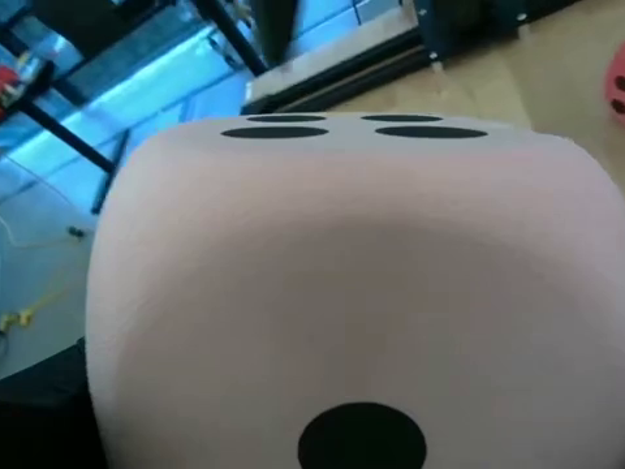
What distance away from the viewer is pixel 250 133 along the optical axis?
0.229 ft

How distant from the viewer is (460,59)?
56.3 cm

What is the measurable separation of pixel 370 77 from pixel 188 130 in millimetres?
587

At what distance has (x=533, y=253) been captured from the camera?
5.4 centimetres

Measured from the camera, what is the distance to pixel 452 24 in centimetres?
55.5

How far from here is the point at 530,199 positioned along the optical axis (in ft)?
0.182

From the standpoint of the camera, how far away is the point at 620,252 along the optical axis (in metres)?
0.057

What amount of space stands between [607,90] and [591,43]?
11.5 cm

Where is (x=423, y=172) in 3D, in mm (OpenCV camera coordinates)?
(15, -8, 56)

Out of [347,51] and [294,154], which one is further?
[347,51]

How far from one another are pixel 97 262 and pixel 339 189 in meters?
0.036

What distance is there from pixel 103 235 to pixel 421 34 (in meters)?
0.607

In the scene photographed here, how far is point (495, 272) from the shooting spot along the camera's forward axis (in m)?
0.054

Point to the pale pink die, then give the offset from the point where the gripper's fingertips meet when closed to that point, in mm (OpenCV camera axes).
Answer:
(367, 287), offset (4, -13, -57)

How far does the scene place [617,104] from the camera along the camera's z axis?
40.0 centimetres

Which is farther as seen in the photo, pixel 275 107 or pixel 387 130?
pixel 275 107

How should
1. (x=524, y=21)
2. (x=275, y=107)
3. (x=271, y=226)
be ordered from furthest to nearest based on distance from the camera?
(x=275, y=107) > (x=524, y=21) > (x=271, y=226)

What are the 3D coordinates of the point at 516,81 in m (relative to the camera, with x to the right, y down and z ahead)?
(0.234, -0.177, 0.500)
